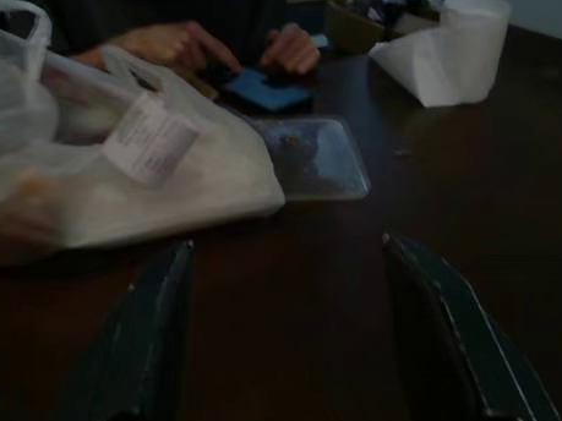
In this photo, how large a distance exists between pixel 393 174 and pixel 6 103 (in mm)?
340

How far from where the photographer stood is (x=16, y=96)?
378 mm

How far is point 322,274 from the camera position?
1.219ft

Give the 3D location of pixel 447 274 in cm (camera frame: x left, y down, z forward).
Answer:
(-2.9, 1.1, 9.0)

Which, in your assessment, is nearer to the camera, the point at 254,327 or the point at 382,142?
the point at 254,327

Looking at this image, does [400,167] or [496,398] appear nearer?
[496,398]

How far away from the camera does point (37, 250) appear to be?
362 mm

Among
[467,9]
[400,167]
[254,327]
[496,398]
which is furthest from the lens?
[467,9]

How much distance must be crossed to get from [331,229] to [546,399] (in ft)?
1.14

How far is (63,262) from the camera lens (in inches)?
14.88

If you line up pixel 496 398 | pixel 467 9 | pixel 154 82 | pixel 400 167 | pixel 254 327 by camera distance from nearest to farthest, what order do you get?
pixel 496 398 → pixel 254 327 → pixel 154 82 → pixel 400 167 → pixel 467 9

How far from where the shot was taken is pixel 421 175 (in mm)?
483

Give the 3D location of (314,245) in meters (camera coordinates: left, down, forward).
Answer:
(-0.026, 0.027, 0.399)

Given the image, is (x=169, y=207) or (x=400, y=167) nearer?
(x=169, y=207)

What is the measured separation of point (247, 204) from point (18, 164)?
0.17m

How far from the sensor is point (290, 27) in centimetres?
67.4

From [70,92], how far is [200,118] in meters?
0.13

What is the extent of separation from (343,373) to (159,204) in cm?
17.8

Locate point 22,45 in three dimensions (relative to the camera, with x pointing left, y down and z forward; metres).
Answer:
(0.216, -0.138, 0.402)

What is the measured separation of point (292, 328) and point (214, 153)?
0.500ft

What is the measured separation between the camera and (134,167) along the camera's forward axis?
0.35m

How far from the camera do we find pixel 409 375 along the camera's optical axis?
9.4 centimetres

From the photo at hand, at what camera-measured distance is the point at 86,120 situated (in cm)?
45.8
